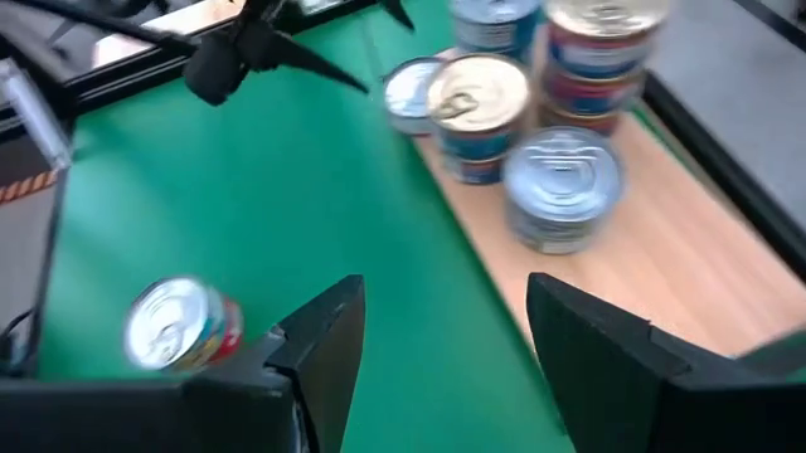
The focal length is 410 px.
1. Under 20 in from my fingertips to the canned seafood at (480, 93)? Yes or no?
yes
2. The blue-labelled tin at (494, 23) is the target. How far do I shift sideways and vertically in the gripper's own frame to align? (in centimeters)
6.9 right / 9.7 up
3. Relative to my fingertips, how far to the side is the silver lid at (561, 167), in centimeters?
11.1 right
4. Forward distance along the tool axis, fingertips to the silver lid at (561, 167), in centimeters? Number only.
21.5
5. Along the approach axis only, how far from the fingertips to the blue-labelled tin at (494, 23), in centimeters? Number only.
30.1
